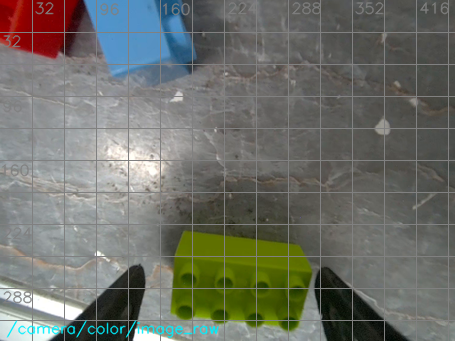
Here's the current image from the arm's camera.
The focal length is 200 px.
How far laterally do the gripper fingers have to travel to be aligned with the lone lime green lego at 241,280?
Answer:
6 mm to the right, approximately.
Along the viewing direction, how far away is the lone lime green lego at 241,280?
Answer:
Roughly 91 mm.
